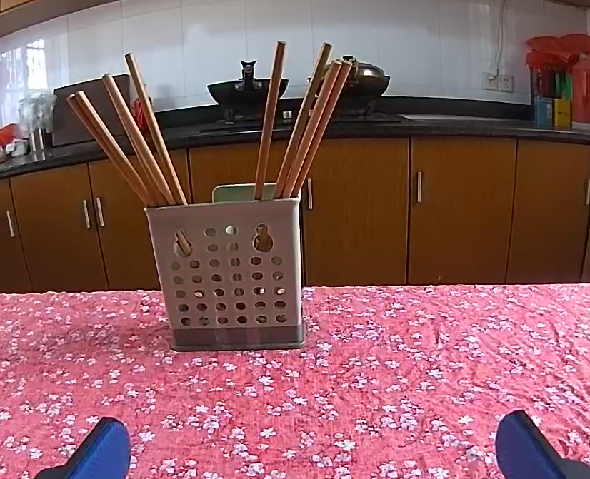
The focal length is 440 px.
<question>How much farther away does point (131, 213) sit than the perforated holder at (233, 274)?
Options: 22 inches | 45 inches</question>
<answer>45 inches</answer>
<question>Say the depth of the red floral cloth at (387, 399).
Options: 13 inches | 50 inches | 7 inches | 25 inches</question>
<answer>13 inches</answer>
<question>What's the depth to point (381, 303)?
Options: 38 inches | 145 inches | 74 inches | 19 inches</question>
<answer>19 inches</answer>
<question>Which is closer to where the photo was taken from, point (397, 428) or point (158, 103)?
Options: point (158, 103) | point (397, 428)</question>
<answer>point (397, 428)</answer>
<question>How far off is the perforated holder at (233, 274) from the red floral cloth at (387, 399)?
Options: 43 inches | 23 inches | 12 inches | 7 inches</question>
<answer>7 inches</answer>
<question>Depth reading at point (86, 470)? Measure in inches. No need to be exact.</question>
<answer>3 inches</answer>
